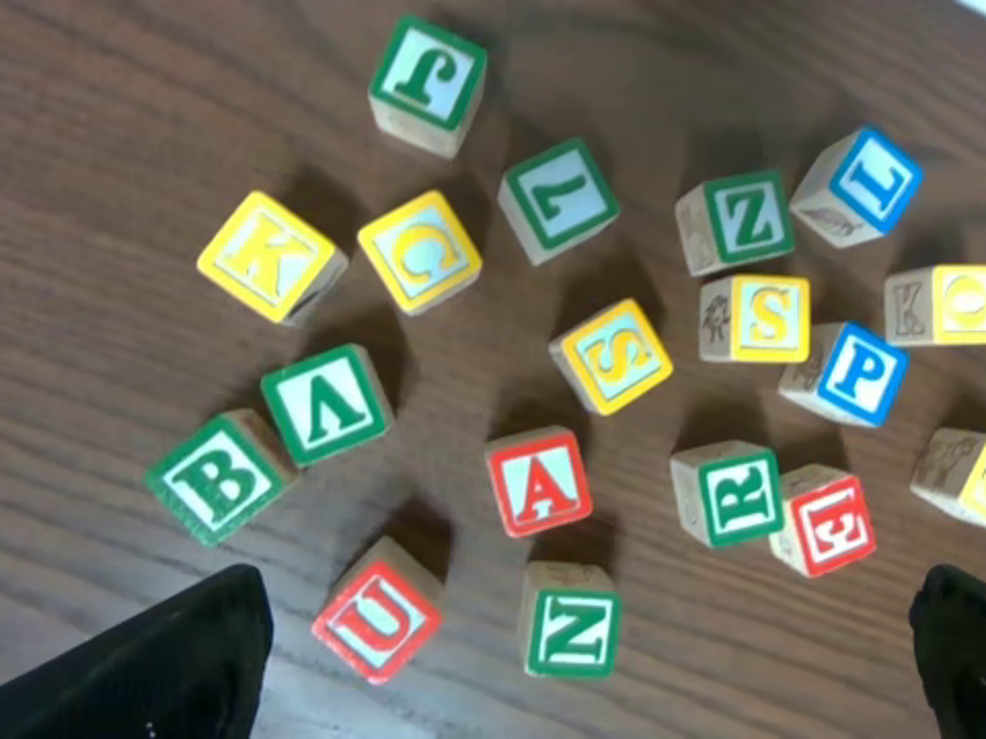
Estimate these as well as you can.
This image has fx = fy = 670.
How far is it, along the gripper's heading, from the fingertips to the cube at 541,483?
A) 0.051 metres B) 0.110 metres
B
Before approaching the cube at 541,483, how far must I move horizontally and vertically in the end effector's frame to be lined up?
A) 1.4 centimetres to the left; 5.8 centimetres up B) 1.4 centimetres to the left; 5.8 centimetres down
B
